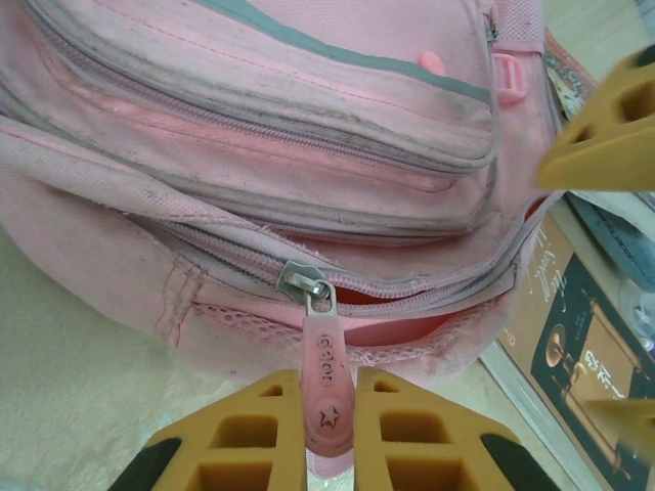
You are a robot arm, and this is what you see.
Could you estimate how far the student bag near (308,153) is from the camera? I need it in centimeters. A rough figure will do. 15 cm.
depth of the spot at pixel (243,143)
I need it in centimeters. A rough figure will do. 14 cm.
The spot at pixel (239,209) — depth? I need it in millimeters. 137 mm.
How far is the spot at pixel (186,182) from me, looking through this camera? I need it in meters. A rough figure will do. 0.13 m.
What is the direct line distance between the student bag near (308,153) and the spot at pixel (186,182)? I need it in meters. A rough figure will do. 0.05 m.
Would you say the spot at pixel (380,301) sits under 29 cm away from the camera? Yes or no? Yes.
